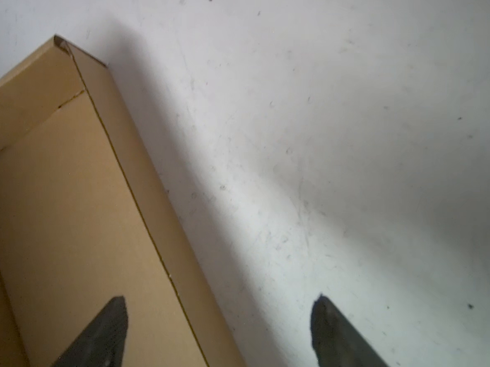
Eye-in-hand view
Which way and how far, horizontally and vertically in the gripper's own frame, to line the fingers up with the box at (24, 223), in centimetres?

16.0 centimetres left, 6.7 centimetres down

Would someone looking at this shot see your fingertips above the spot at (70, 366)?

yes

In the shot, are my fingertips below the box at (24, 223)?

yes

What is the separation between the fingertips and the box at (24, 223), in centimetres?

21.2 centimetres

